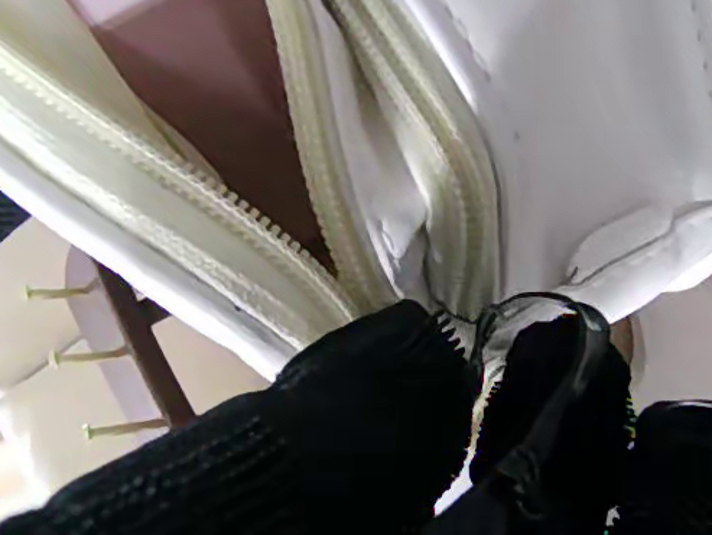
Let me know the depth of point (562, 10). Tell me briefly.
The depth of point (562, 10) is 0.107 m.
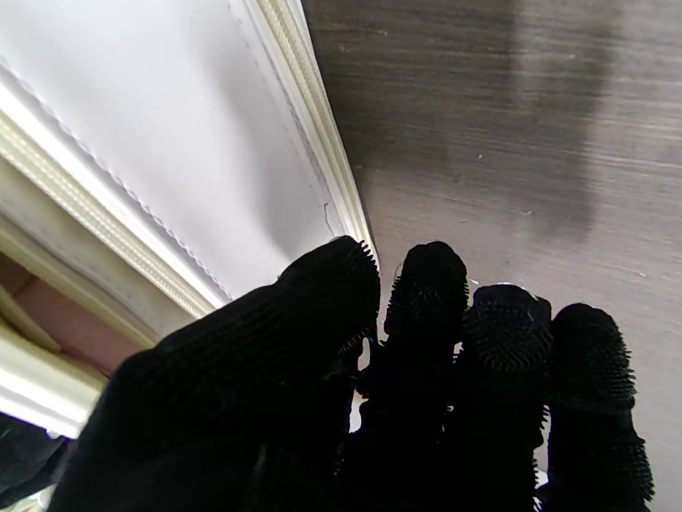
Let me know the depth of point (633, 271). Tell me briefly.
The depth of point (633, 271) is 0.130 m.
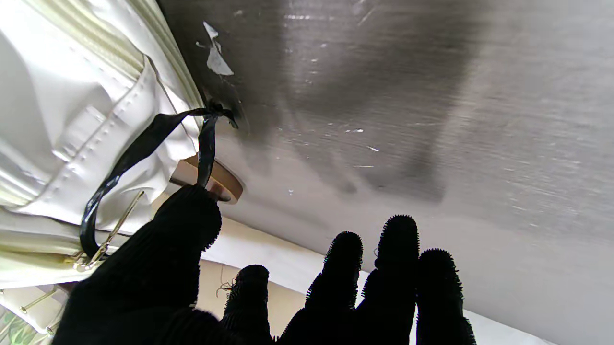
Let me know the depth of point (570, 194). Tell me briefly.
The depth of point (570, 194) is 0.094 m.
